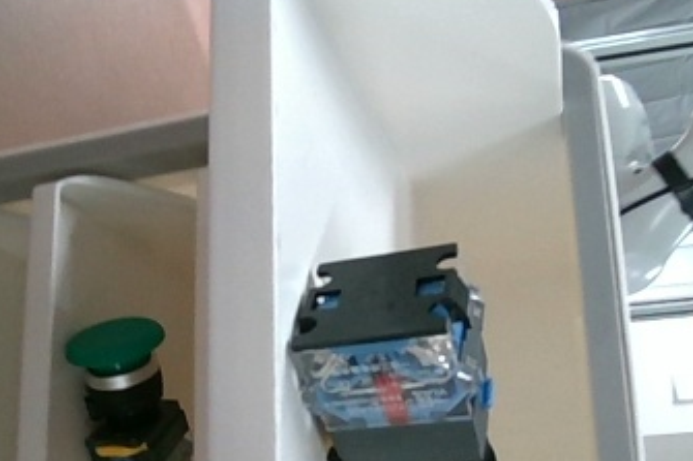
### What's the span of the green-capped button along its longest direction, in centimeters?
3.8 cm

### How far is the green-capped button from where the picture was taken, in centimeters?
31.2 cm

